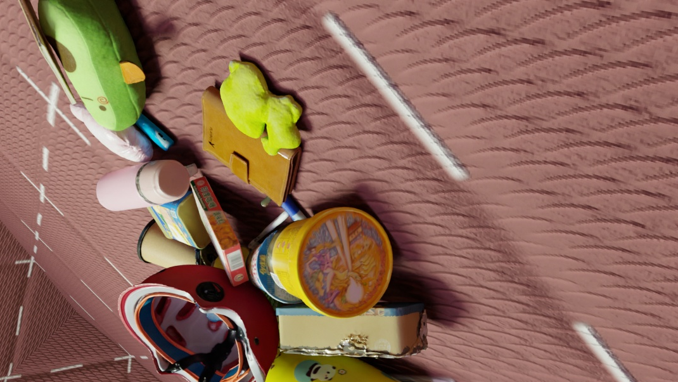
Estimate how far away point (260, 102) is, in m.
0.587
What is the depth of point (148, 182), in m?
0.850
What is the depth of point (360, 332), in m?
0.671
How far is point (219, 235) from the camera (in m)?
0.811
